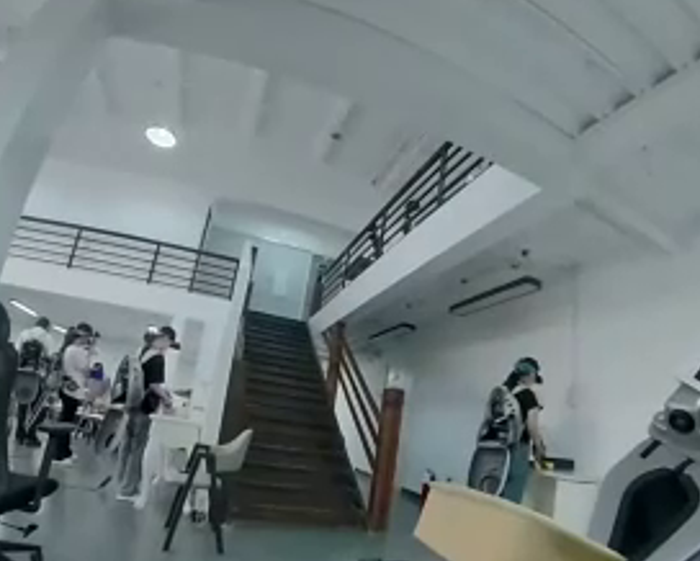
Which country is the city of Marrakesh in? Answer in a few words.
Morocco
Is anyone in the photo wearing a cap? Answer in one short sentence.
Yes, someone is wearing a cap.
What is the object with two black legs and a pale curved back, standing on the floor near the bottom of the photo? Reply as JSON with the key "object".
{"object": "chair"}
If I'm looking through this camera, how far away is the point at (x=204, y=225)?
7.03m
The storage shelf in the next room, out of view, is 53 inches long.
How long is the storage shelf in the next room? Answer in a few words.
53 inches
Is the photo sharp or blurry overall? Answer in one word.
Blurry
